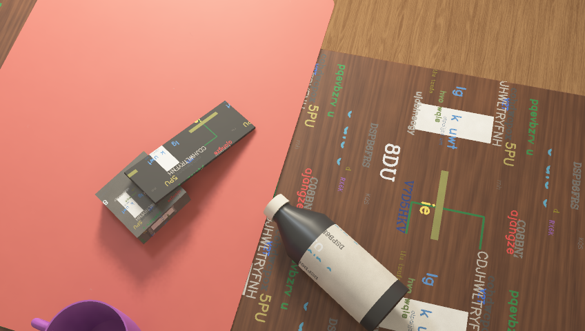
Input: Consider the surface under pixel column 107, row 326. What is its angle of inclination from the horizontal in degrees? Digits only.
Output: 0
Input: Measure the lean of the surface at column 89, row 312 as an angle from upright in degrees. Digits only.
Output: 3
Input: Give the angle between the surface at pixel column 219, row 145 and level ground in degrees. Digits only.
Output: 13
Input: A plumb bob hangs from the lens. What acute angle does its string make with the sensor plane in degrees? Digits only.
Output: 67
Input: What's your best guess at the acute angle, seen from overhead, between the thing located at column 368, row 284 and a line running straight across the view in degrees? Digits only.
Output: 44
